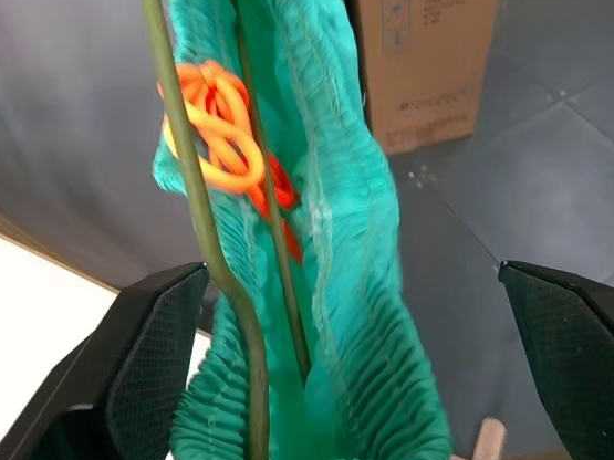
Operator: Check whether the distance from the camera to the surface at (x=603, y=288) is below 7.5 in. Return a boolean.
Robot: true
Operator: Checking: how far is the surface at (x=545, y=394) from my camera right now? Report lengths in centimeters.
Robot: 8.8 cm
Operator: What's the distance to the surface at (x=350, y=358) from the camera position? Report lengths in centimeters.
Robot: 10.4 cm
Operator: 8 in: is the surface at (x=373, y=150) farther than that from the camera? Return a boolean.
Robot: false
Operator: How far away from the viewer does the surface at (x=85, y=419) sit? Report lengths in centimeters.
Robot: 5.9 cm
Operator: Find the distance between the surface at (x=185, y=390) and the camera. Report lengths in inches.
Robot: 3.3 in
